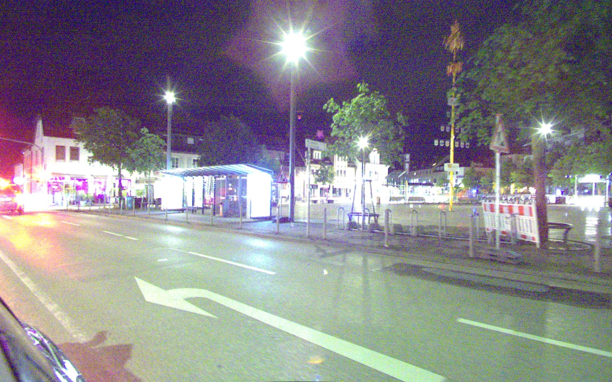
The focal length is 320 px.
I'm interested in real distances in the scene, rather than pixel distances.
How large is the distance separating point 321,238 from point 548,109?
6.77 m

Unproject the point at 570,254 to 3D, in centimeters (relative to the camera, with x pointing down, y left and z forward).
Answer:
(137, -590, 696)

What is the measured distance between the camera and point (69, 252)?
7.73 m

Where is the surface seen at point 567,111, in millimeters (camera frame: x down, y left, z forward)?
(-2191, -7639, 9119)

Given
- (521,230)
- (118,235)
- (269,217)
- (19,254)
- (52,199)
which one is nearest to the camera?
(19,254)

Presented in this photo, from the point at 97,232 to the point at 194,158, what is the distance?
31560mm

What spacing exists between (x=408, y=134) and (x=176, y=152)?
3426 cm

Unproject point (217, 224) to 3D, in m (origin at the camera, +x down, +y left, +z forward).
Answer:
(1.47, 3.65, 13.86)

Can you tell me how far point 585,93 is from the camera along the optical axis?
326 inches

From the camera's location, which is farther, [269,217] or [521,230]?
[269,217]

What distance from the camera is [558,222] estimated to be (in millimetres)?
8613

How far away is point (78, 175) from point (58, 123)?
5.84m

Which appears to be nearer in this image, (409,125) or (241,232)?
(241,232)

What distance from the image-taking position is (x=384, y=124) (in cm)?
1132

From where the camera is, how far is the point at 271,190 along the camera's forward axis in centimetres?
1548

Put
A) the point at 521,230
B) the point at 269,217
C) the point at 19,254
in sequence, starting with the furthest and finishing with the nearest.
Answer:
the point at 269,217
the point at 521,230
the point at 19,254

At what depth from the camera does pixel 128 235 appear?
1089 cm

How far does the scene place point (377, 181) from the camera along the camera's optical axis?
209 feet

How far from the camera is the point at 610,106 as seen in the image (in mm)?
7669

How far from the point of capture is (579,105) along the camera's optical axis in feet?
26.0

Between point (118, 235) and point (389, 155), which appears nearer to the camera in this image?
point (118, 235)

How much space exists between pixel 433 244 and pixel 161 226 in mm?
11245

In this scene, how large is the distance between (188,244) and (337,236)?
444cm
